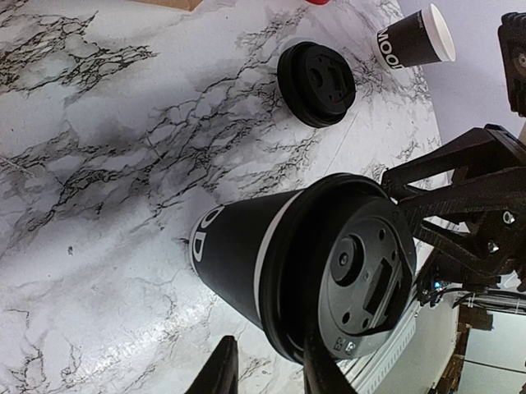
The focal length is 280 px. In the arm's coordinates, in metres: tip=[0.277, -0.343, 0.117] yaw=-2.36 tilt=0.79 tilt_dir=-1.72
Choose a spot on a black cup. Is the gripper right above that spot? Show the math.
Black cup: at (267, 252)
Going straight down, the gripper lands at: (270, 346)
Error right in the image ≈ 0.003 m
Error up in the image ≈ 0.035 m
Image right, in the arm's axes = (cos(yaw), sin(yaw)) = (cos(-2.36), sin(-2.36)) = (-0.710, -0.704)
Image up, in the arm's axes = (-sin(yaw), cos(yaw)) = (0.704, -0.710)
Move = error right × image right + error up × image up = 0.003 × (-0.710, -0.704) + 0.035 × (0.704, -0.710) = (0.023, -0.027) m
New position = tip + move = (0.277, -0.343) + (0.023, -0.027) = (0.300, -0.370) m
Distance to move = √(0.023² + (-0.027)²) = 0.035 m
Lined up (within 0.02 m)? 0.035 ≥ 0.02, so no
